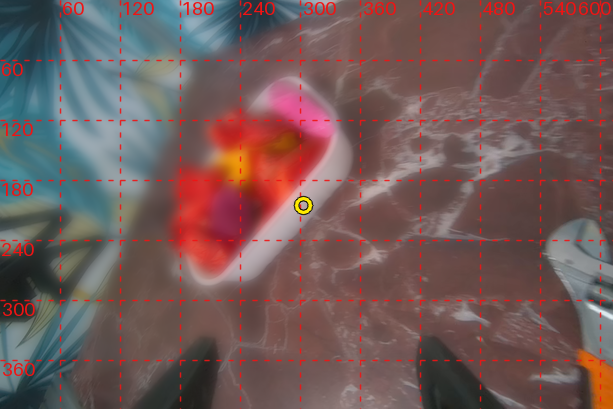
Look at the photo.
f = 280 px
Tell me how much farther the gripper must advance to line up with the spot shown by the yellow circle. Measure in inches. 8.1
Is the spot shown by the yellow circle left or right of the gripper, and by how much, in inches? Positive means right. -0.6
